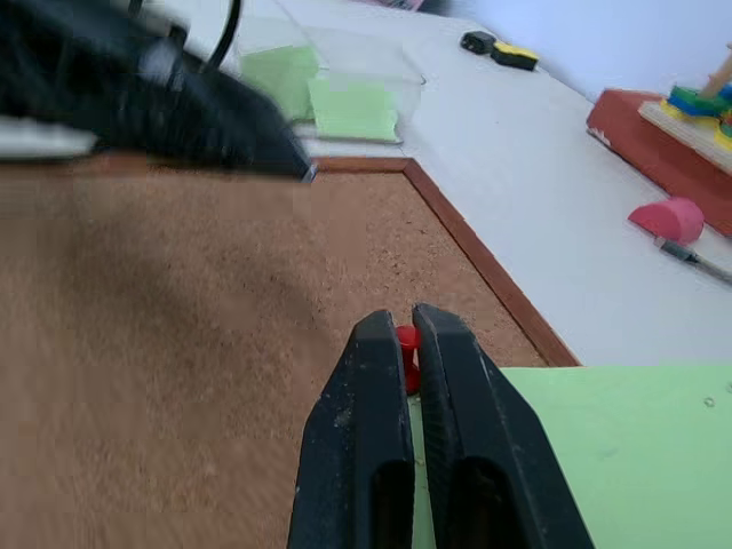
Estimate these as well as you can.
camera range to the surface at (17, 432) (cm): 14.0
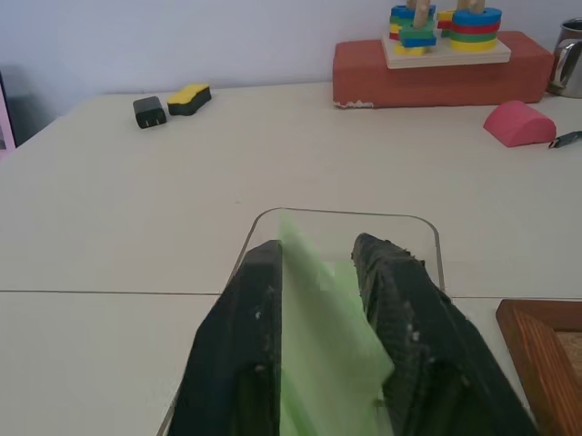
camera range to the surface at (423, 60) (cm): 41.1
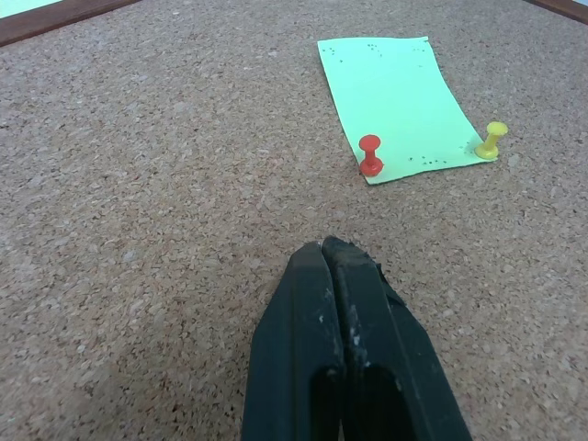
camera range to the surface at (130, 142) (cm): 12.6
